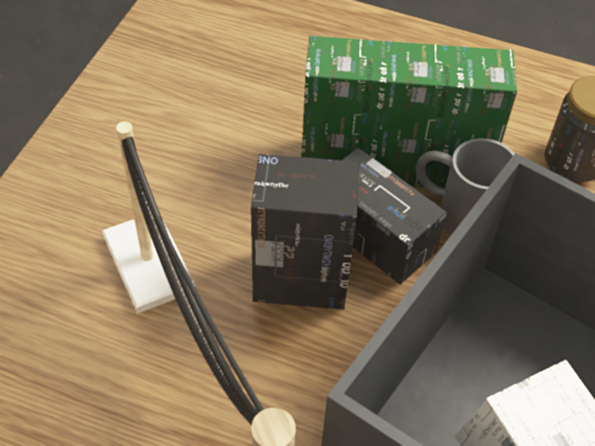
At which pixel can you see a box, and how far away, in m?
(303, 230), 0.825 m

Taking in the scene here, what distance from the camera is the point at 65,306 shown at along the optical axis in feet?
3.019

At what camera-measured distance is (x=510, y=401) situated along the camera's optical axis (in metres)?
0.728

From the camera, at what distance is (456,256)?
2.611 ft

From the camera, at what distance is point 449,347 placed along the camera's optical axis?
2.955 ft

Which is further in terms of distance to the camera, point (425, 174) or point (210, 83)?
point (210, 83)

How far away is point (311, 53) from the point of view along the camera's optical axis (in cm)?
92.2

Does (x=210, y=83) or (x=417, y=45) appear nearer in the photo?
(x=417, y=45)

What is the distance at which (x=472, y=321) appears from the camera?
91.9 cm

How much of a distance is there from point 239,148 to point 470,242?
1.108 ft

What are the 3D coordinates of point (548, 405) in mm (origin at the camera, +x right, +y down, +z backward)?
(200, 145, -732)

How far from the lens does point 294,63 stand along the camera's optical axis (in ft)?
3.738

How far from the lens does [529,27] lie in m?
2.152

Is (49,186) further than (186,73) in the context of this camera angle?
No

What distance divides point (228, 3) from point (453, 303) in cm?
53.3

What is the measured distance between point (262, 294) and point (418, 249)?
0.162 meters

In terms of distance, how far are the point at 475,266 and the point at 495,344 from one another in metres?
0.079

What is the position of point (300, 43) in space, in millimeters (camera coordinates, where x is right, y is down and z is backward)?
(4, -227, -1162)
